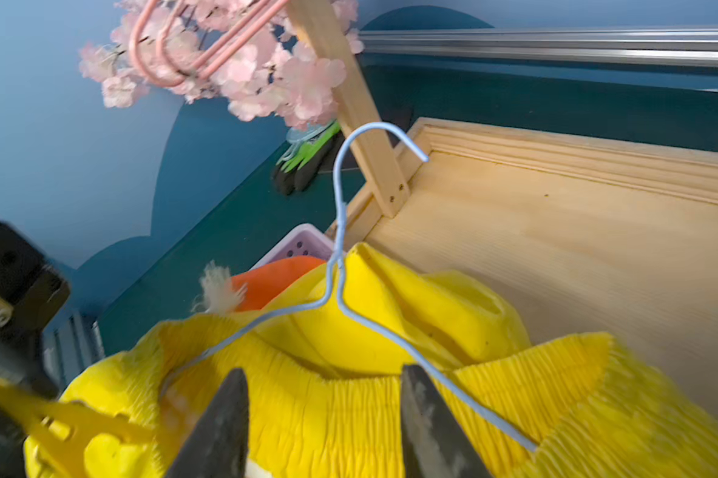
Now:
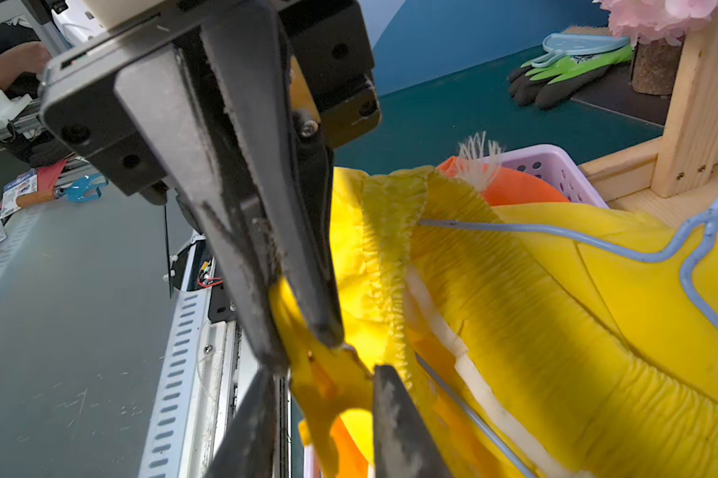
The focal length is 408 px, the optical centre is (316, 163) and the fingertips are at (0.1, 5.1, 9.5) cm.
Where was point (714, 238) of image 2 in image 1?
[344, 268]
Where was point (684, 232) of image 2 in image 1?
[330, 273]
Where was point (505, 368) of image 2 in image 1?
[271, 446]
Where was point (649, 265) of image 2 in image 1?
[324, 306]
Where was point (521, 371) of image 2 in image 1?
[277, 439]
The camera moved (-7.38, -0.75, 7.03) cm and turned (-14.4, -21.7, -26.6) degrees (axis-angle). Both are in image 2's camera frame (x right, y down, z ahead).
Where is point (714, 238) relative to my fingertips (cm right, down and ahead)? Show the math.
Same point in image 1: (344, 268)
Lens distortion: small
With the camera's turn undone = (344, 268) rotated by (14.4, 21.7, 26.6) degrees = (471, 208)
Disparity in x = 471 - 714 = -243 px
Pixels from centre = 471 - 316 = 155 px
Depth = (focal length * move right - pixels from centre * move ahead) / disparity = (408 * (-7.38) - 155 * 7.03) / (-243) = (-3011.04 - 1089.65) / (-243) = -4100.69 / (-243) = 16.9 cm
Right of the camera ≈ 16.5 cm
Down from the camera ≈ 2.9 cm
Offset = (right, down, depth) - fingertips = (16.5, 2.9, 16.9) - (0.1, 5.1, 9.5) = (16.4, -2.2, 7.4) cm
Is that point where the fingertips would close? no
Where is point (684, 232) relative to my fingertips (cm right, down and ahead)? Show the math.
Same point in image 1: (330, 273)
Lens distortion: small
With the camera's turn undone = (330, 273) rotated by (14.4, 21.7, 26.6) degrees = (455, 205)
Disparity in x = 455 - 684 = -229 px
Pixels from centre = 455 - 316 = 139 px
Depth = (focal length * move right - pixels from centre * move ahead) / disparity = (408 * (-7.38) - 139 * 7.03) / (-229) = (-3011.04 - 977.17) / (-229) = -3988.21 / (-229) = 17.4 cm
Right of the camera = (x - centre x) * depth / focal length = (684 - 316) * 17.4 / 408 = 15.7 cm
Down from the camera = (y - centre y) * depth / focal length = (232 - 163) * 17.4 / 408 = 2.9 cm
Offset = (right, down, depth) - fingertips = (15.7, 2.9, 17.4) - (0.1, 5.1, 9.5) = (15.6, -2.2, 7.9) cm
Is that point where the fingertips would close? no
